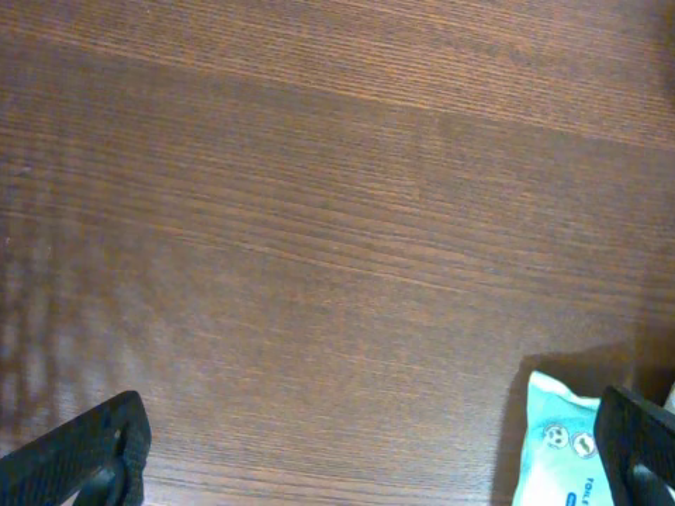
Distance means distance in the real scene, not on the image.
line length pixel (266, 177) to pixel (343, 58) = 86 mm
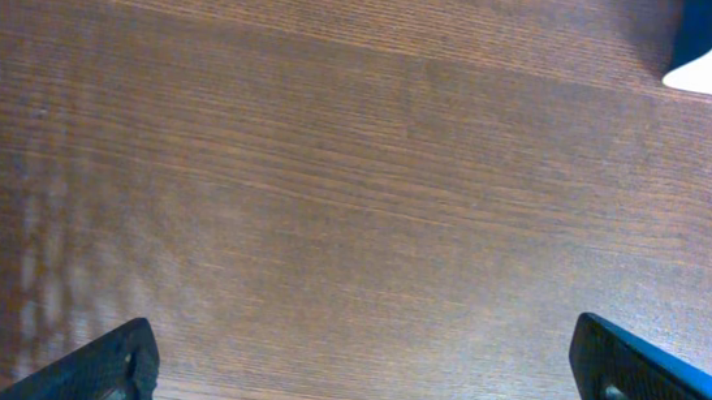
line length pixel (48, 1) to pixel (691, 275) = 469 mm
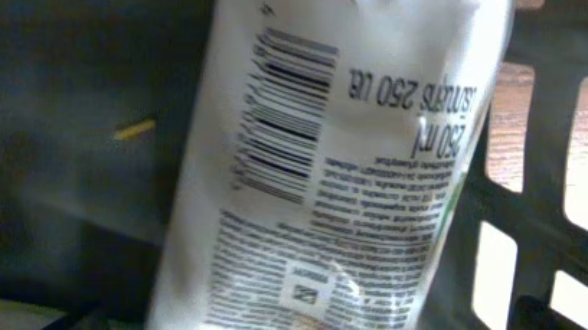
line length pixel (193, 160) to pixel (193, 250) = 16 mm
